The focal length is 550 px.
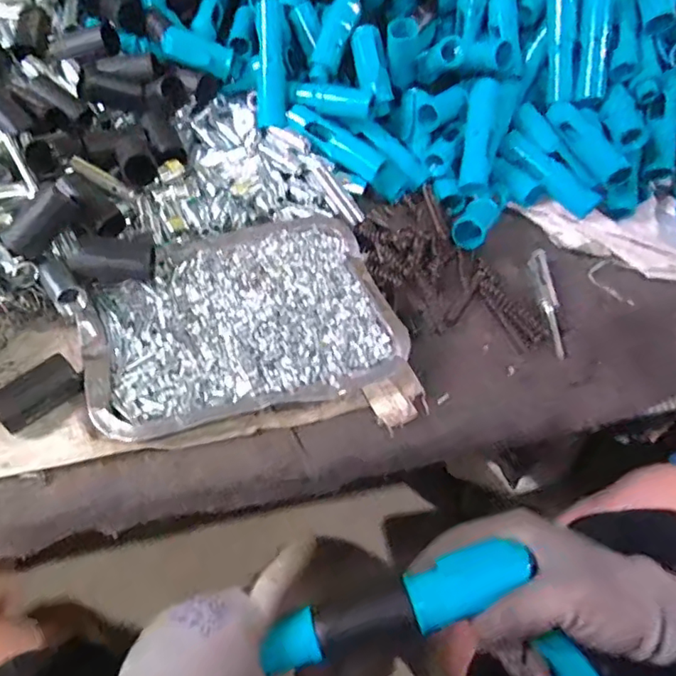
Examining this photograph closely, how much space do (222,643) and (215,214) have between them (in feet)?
1.208

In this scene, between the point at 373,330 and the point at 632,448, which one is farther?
the point at 632,448

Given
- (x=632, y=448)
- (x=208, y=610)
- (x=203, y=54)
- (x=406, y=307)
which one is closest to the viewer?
(x=208, y=610)

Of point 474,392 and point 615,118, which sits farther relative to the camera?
point 615,118

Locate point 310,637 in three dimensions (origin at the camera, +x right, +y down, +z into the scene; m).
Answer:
(-0.018, 0.183, 0.333)

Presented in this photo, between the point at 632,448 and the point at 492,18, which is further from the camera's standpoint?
the point at 632,448

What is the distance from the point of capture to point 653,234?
0.644m

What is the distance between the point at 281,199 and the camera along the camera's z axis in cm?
58.0

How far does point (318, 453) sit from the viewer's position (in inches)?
16.63

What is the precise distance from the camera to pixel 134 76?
0.583 m

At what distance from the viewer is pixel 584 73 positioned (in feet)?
2.167

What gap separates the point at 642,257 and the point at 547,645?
424mm

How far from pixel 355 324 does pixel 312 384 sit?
0.068 metres

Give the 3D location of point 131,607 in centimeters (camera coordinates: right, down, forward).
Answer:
(-34.1, 44.3, 86.3)

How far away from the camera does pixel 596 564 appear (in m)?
0.350

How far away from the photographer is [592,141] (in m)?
0.635

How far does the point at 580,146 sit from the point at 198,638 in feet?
1.994

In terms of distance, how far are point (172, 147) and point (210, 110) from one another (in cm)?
9.0

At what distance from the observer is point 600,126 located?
2.127 ft

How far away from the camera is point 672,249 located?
0.630 m

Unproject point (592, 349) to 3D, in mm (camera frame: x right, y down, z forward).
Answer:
(217, 11, 508)

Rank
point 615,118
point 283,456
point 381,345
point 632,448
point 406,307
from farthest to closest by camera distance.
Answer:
point 632,448, point 615,118, point 406,307, point 381,345, point 283,456

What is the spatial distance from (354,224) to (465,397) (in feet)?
0.689
